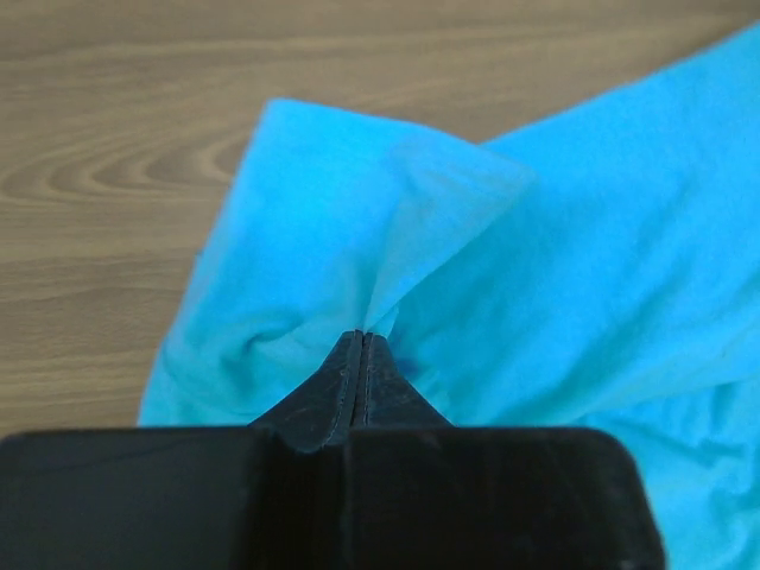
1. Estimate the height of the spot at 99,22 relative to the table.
Approximately 0.0 cm
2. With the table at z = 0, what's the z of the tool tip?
Approximately 8.0 cm
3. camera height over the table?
Approximately 22.6 cm
